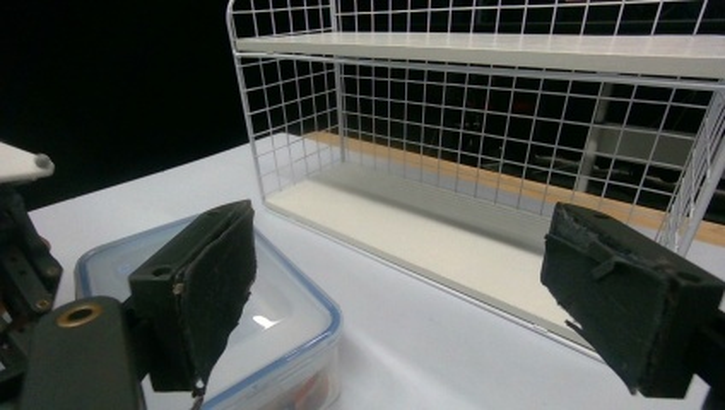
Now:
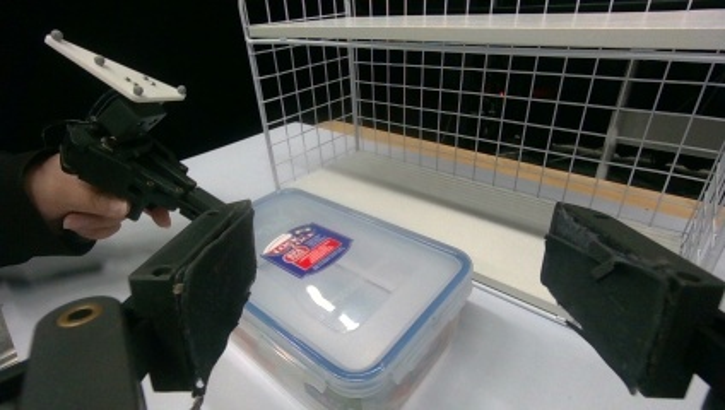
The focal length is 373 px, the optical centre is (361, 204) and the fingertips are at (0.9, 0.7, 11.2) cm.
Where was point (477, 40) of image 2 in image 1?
[458, 59]
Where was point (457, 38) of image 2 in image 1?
[439, 57]
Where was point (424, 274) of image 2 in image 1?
[410, 286]
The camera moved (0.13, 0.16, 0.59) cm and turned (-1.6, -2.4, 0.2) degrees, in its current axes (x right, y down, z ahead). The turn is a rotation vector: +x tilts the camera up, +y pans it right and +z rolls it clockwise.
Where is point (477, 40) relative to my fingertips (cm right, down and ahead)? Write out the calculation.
In image 1: (458, 59)
Lens distortion: small
With the camera's turn undone = (458, 59) rotated by (1.6, 2.4, -0.2) degrees = (476, 45)
Shift in y = 45 - 40 = 5 px, too small to triangulate
Depth by eye: about 24.7 cm
Right of the camera = (x - centre x) * depth / focal length = (477 - 361) * 24.7 / 373 = 7.7 cm
Down from the camera = (y - centre y) * depth / focal length = (40 - 204) * 24.7 / 373 = -10.9 cm
Offset = (right, down, depth) - fingertips = (7.7, -10.9, 24.7) - (0.9, 0.7, 11.2) = (6.8, -11.6, 13.5) cm
Between the fingers? no
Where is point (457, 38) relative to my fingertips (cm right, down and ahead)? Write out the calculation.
In image 1: (439, 57)
Lens distortion: small
With the camera's turn undone = (439, 57) rotated by (1.6, 2.4, -0.2) degrees = (456, 43)
Shift in y = 43 - 38 = 5 px, too small to triangulate
Depth by eye: about 25.3 cm
Right of the camera = (x - centre x) * depth / focal length = (457 - 361) * 25.3 / 373 = 6.5 cm
Down from the camera = (y - centre y) * depth / focal length = (38 - 204) * 25.3 / 373 = -11.3 cm
Offset = (right, down, depth) - fingertips = (6.5, -11.3, 25.3) - (0.9, 0.7, 11.2) = (5.6, -12.0, 14.1) cm
Between the fingers? no
